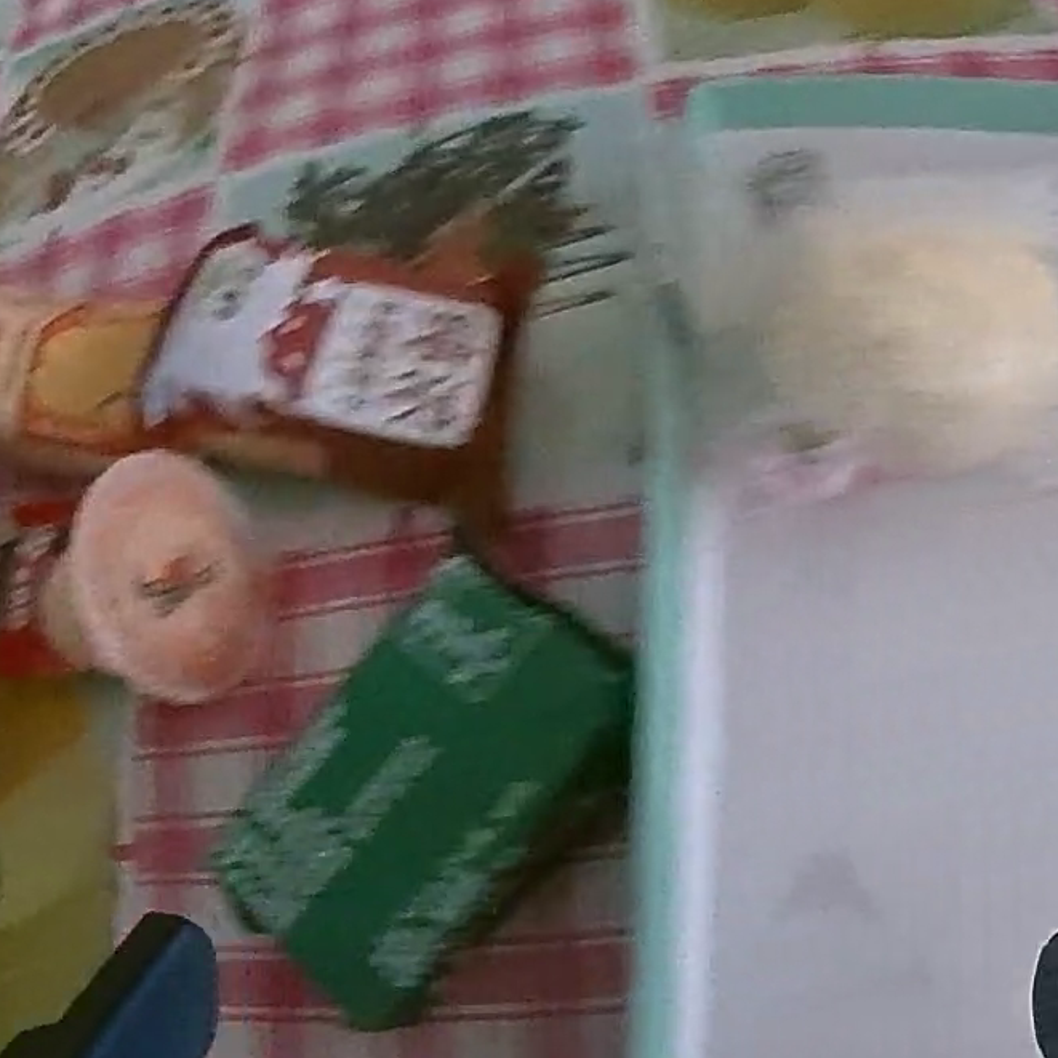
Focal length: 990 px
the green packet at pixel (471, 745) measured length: 2.7 inches
